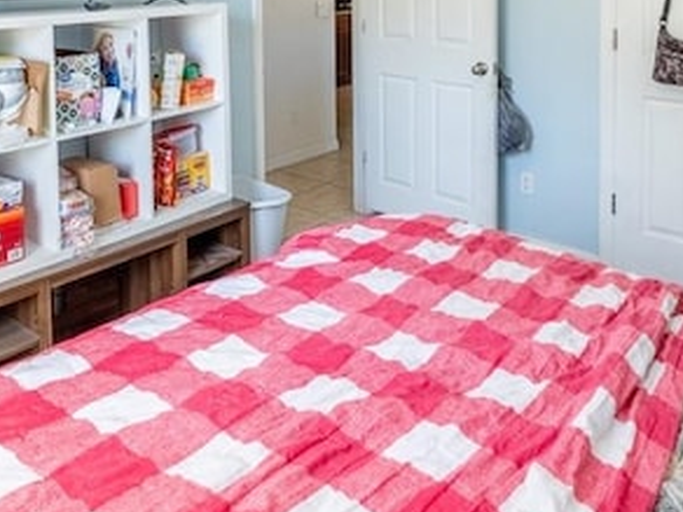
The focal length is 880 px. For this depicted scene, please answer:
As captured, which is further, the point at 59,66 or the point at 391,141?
the point at 391,141

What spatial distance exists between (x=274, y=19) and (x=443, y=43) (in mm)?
1794

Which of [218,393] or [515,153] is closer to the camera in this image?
[218,393]

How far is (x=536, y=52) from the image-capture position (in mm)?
3968

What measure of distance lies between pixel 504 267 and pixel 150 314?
83 cm

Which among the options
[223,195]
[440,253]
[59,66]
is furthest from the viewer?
[223,195]

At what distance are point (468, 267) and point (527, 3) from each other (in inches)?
88.1

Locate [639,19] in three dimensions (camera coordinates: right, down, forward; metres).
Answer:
(1.22, -0.97, 3.57)

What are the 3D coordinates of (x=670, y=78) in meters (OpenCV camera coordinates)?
(1.29, -0.70, 3.45)

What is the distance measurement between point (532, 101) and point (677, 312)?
230 centimetres

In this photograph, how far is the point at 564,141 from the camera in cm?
398

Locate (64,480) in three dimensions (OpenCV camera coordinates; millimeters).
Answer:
(-391, 313, 1275)

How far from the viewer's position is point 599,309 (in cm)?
187

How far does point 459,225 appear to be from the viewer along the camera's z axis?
93.7 inches

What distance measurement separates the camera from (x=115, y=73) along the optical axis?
9.35ft

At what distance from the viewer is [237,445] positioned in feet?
4.50

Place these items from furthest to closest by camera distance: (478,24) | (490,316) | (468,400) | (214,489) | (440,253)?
(478,24) → (440,253) → (490,316) → (468,400) → (214,489)

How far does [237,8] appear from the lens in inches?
145

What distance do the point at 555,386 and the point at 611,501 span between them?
0.30 meters

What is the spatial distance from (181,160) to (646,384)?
6.63 ft

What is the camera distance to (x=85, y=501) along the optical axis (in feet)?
4.04

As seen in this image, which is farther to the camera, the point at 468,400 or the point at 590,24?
the point at 590,24

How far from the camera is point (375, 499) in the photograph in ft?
4.12
